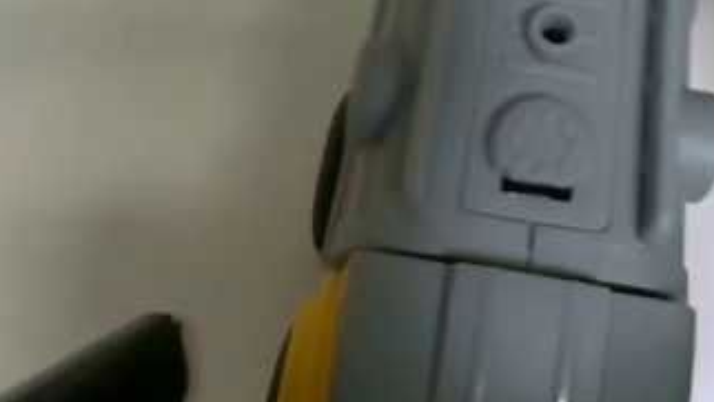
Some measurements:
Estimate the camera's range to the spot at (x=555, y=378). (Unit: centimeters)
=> 8.2cm from the camera.
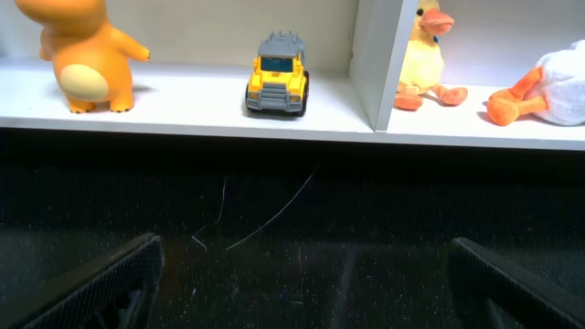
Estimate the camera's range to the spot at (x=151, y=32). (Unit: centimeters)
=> 43.4cm from the camera.
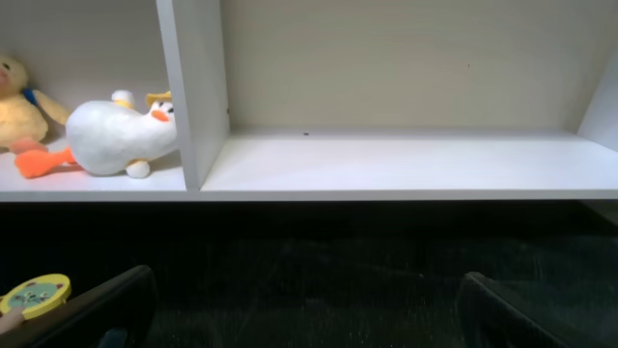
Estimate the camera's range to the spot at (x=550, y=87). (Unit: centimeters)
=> 45.7cm from the camera.
